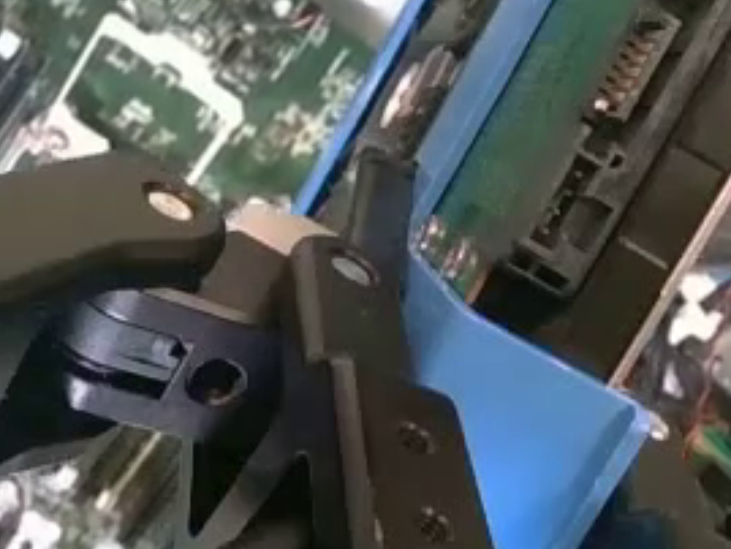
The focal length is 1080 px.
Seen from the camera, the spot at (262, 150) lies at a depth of 47 cm.
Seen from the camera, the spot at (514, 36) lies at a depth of 17 cm.
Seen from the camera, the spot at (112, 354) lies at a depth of 11 cm.
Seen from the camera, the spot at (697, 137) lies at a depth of 14 cm.
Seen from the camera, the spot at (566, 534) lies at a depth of 12 cm.
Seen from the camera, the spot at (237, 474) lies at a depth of 11 cm.
